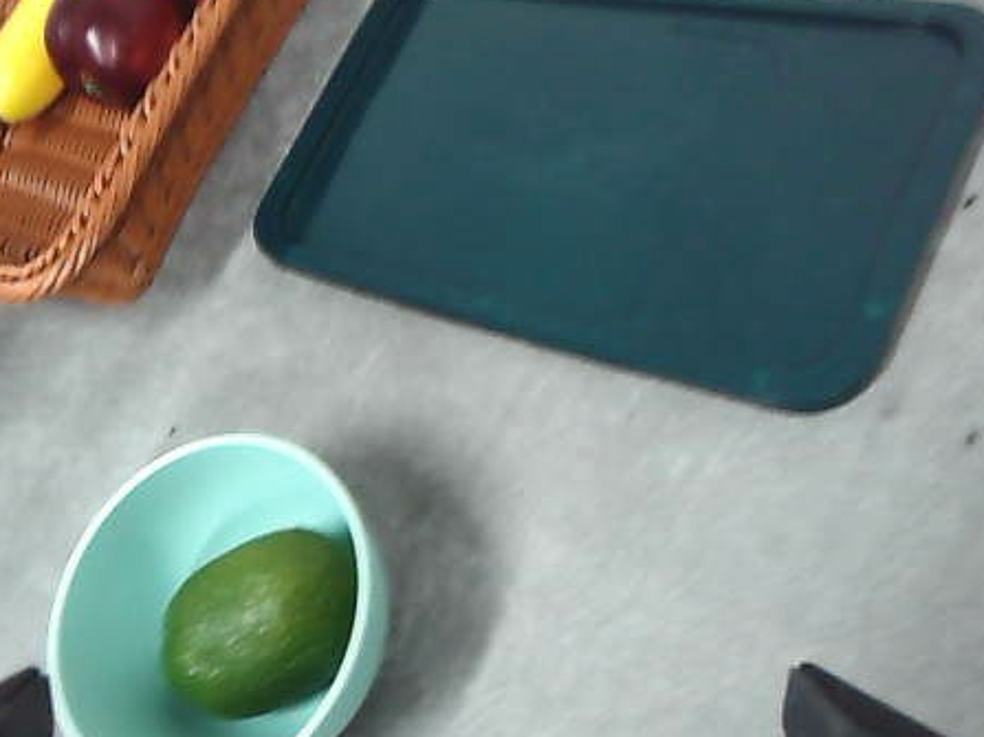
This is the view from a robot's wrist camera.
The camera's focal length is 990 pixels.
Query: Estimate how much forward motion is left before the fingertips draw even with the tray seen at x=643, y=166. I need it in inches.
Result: The tray seen at x=643, y=166: 11.4 inches.
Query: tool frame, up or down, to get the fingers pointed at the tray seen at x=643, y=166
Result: For pointing at the tray seen at x=643, y=166, the required vertical shift in the end effector's frame is up.
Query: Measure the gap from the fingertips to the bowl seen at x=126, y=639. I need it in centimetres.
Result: roughly 25.6 centimetres
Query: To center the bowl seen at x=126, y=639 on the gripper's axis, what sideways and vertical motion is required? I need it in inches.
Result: Shift 4.1 inches to the left and 4.6 inches down.
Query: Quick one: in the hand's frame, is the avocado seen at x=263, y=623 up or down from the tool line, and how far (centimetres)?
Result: Move 9.6 centimetres down.
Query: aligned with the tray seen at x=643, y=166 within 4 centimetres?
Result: no
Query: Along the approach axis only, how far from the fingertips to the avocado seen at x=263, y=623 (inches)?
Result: Estimated 7.1 inches.
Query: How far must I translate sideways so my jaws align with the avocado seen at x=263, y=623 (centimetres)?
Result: 5.1 centimetres to the left.
